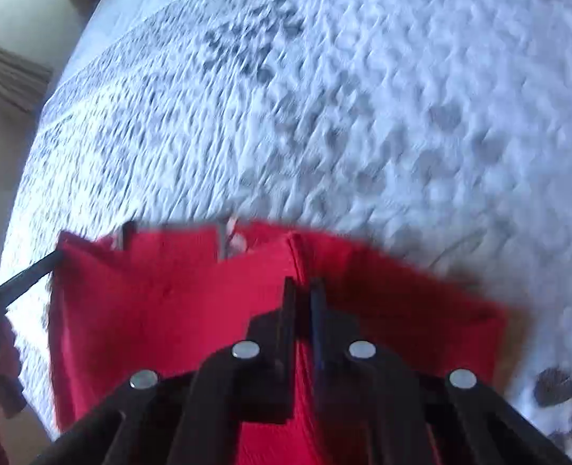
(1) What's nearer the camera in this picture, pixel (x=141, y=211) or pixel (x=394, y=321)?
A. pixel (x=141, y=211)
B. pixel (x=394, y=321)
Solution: B. pixel (x=394, y=321)
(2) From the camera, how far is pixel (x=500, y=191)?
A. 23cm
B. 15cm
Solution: B. 15cm
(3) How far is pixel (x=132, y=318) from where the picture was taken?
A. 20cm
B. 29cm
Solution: B. 29cm
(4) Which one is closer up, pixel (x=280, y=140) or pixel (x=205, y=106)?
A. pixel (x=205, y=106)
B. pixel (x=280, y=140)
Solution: B. pixel (x=280, y=140)
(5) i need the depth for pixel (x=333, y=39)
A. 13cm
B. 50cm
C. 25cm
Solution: C. 25cm
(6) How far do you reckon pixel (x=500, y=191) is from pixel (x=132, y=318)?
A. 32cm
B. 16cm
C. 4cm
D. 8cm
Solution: A. 32cm
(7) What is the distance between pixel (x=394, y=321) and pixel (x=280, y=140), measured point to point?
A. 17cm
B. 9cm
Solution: A. 17cm
